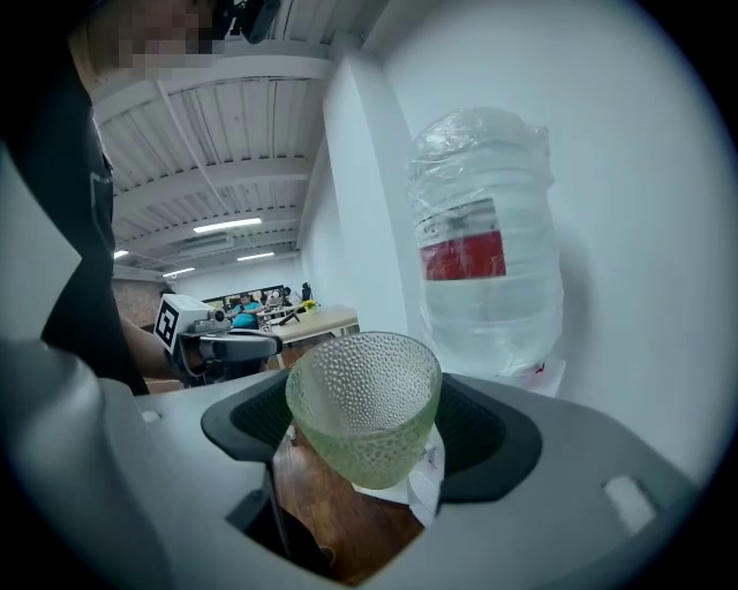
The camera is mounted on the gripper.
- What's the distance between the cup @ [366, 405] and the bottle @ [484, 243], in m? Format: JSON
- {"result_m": 0.235}
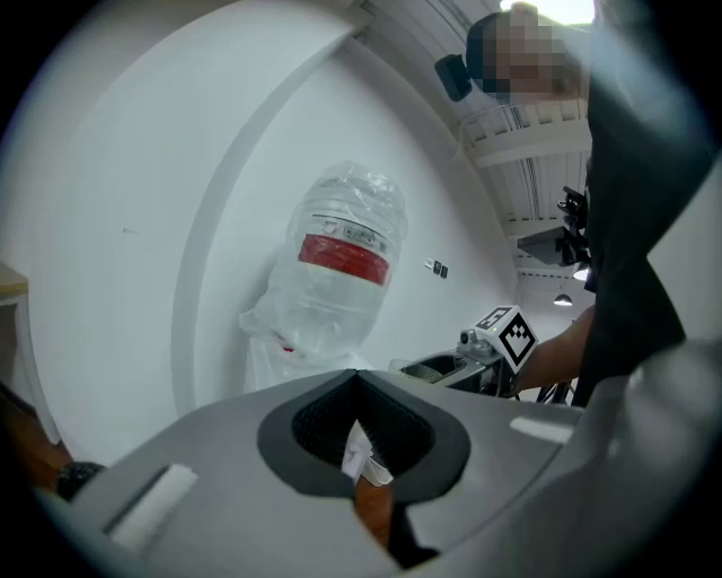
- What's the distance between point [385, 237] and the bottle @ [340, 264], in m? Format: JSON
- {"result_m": 0.117}
